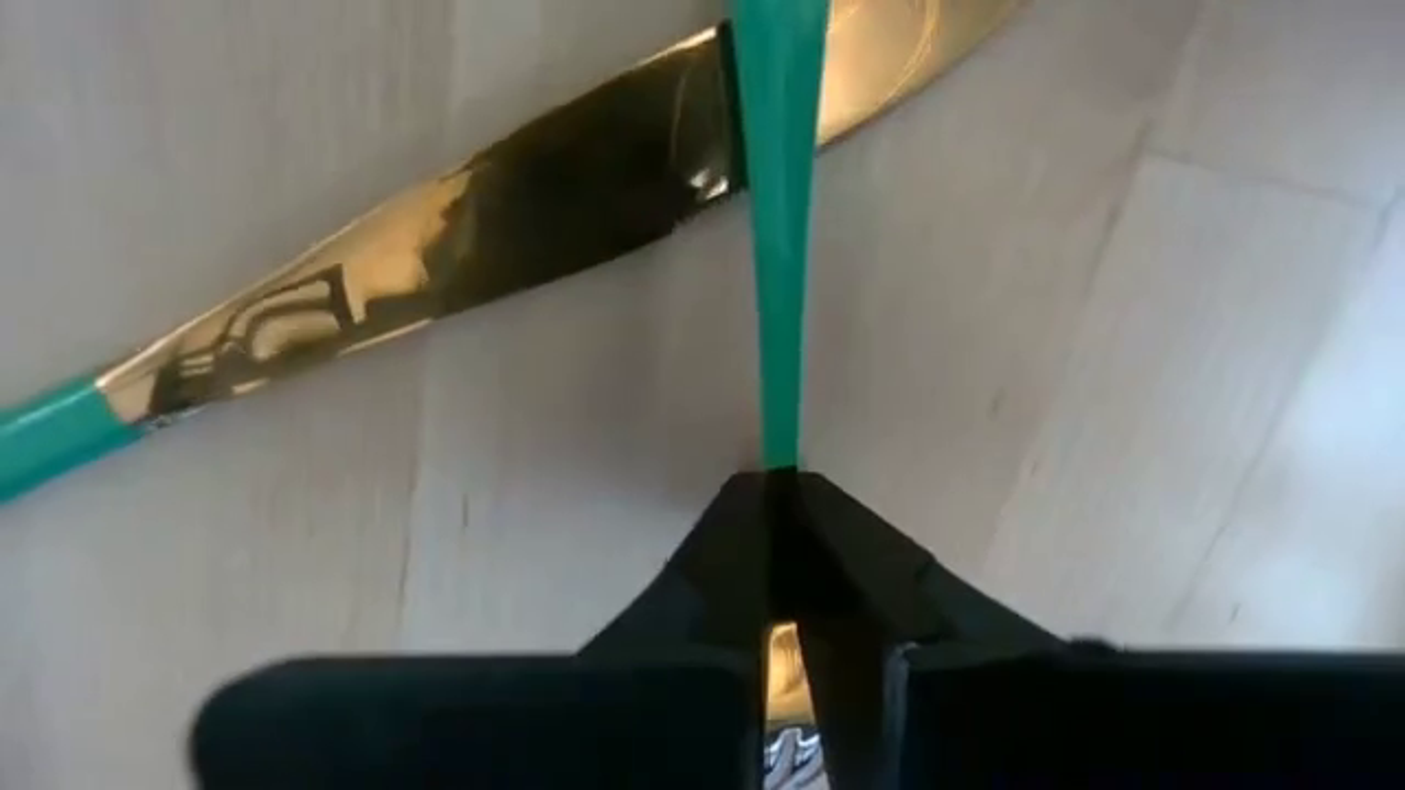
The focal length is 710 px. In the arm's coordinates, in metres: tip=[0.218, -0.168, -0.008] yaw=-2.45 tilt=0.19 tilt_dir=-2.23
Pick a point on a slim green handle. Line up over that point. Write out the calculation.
Slim green handle: pixel (773, 262)
Going straight down, the gripper lands at: (762, 503)
Gap right in the image ≈ -0.002 m
Gap up in the image ≈ 0.039 m
Image right, in the arm's axes = (cos(yaw), sin(yaw)) = (cos(-2.45), sin(-2.45)) = (-0.770, -0.638)
Image up, in the arm's axes = (-sin(yaw), cos(yaw)) = (0.638, -0.770)
Move = gap right * image right + gap up * image up = -0.002 * (-0.770, -0.638) + 0.039 * (0.638, -0.770) = (0.026, -0.029) m
Target = tip + move = (0.218, -0.168) + (0.026, -0.029) = (0.244, -0.197) m
Distance to move = sqrt(0.026^2 + (-0.029)^2) = 0.039 m
Lined up already (within 0.02 m)? 0.039 >= 0.02, so no
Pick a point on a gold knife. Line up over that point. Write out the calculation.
Gold knife: pixel (506, 209)
Going straight down, the gripper lands at: (762, 503)
Gap right in the image ≈ -0.035 m
Gap up in the image ≈ 0.046 m
Image right, in the arm's axes = (cos(yaw), sin(yaw)) = (cos(-2.45), sin(-2.45)) = (-0.770, -0.638)
Image up, in the arm's axes = (-sin(yaw), cos(yaw)) = (0.638, -0.770)
Move = gap right * image right + gap up * image up = -0.035 * (-0.770, -0.638) + 0.046 * (0.638, -0.770) = (0.056, -0.013) m
Target = tip + move = (0.218, -0.168) + (0.056, -0.013) = (0.274, -0.181) m
Distance to move = sqrt(0.056^2 + (-0.013)^2) = 0.057 m
Lined up already (within 0.02 m)? 0.057 >= 0.02, so no
